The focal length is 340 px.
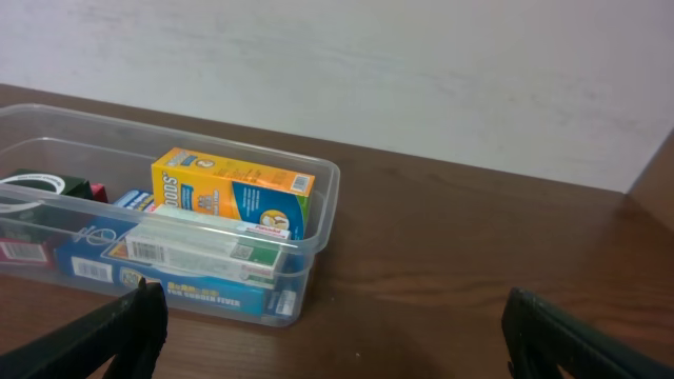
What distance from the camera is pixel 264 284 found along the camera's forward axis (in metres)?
0.252

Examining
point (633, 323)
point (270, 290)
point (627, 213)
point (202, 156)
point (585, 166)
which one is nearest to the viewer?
point (270, 290)

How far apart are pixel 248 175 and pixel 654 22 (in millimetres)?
628

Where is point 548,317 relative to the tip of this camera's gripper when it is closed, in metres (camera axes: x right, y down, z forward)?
(0.049, -0.006, -0.018)

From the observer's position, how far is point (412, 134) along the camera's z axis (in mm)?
608

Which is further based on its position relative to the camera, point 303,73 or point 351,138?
point 351,138

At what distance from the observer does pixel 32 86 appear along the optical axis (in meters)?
0.595

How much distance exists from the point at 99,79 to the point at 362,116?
0.459 m

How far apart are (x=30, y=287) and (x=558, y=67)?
0.716 metres

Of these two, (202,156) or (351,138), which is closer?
(202,156)

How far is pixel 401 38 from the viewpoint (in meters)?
0.531

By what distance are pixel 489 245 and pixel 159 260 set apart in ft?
1.216

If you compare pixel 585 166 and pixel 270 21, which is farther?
pixel 585 166

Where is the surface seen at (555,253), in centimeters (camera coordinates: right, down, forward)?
(28.7, 8.4, 43.9)

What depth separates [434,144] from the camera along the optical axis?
0.616 m

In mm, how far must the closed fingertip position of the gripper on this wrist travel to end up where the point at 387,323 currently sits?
229

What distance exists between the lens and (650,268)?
0.442 metres

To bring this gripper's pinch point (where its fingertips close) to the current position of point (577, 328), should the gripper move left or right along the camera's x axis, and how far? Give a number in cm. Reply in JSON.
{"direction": "right", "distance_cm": 5.0}

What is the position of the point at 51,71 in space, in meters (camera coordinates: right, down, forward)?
(-0.485, -0.201, 0.580)

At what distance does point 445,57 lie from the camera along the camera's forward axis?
1.777 ft

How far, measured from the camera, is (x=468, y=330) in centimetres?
31.1

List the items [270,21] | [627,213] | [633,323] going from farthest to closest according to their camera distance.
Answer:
[627,213] > [270,21] > [633,323]

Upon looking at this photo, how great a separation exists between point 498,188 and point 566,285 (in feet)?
0.721

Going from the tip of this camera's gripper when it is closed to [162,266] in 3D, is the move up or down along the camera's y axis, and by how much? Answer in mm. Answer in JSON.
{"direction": "down", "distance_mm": 25}

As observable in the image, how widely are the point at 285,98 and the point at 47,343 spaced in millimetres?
556

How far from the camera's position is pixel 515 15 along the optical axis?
0.507 m

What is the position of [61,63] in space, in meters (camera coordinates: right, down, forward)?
(-0.461, -0.211, 0.573)
